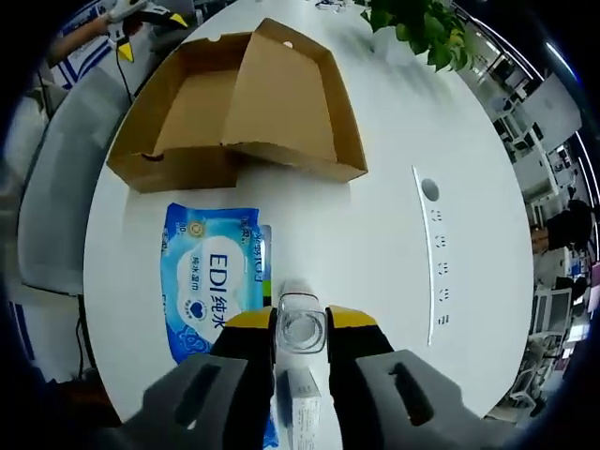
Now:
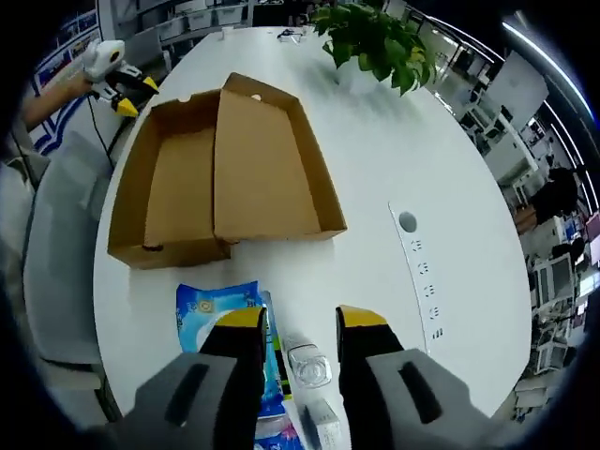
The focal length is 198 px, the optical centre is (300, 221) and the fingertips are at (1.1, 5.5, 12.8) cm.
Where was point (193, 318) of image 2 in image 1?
[180, 241]
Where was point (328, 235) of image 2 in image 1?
[345, 177]
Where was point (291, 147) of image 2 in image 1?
[317, 91]
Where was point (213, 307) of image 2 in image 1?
[204, 230]
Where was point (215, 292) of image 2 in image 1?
[208, 213]
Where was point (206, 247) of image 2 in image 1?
[213, 167]
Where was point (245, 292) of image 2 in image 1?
[242, 217]
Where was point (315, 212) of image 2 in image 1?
[334, 148]
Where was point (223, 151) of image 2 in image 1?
[246, 79]
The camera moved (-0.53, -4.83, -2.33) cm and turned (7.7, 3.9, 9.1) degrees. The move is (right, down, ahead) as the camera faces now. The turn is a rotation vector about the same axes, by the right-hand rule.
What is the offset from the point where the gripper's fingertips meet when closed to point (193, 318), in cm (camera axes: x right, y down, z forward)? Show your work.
Same point in image 1: (180, 241)
Lens distortion: too large to triangulate
Estimated depth ~ 18.5 cm
Right of the camera ~ -12.5 cm
Down from the camera ~ 11.2 cm
Offset = (right, down, depth) - fingertips = (-12.5, 11.2, 18.5) - (1.1, 5.5, 12.8) = (-13.6, 5.7, 5.7) cm
Between the fingers? no
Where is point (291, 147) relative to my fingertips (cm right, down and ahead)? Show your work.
Same point in image 1: (317, 91)
Lens distortion: too large to triangulate
Estimated depth ~ 32.3 cm
Right of the camera ~ -1.7 cm
Down from the camera ~ -12.7 cm
Offset = (right, down, depth) - fingertips = (-1.7, -12.7, 32.3) - (1.1, 5.5, 12.8) = (-2.8, -18.2, 19.5) cm
Between the fingers? no
